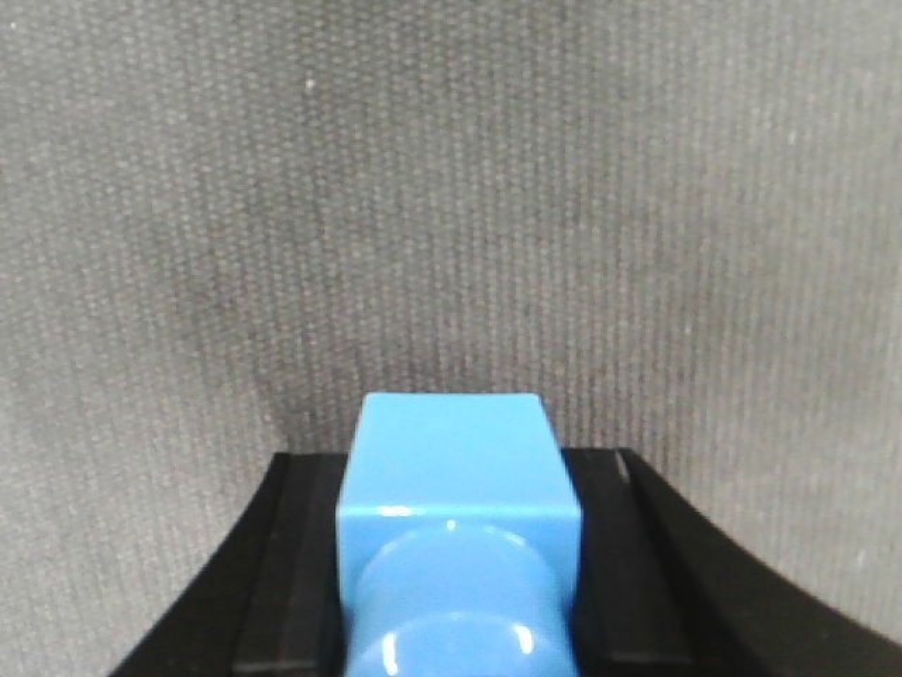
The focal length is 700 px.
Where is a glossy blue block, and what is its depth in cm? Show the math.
Location: (458, 518)
Edge pixels: (337, 535), (579, 535)
Span in the image = 579 - 337 = 242 px
Actual span ≈ 2.8 cm
Depth = focal length × actual span / span in the image = 700 × 2.8 / 242 = 8.1 cm
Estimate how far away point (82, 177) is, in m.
0.122
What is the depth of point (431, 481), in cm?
8.5
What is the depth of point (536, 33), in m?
0.116
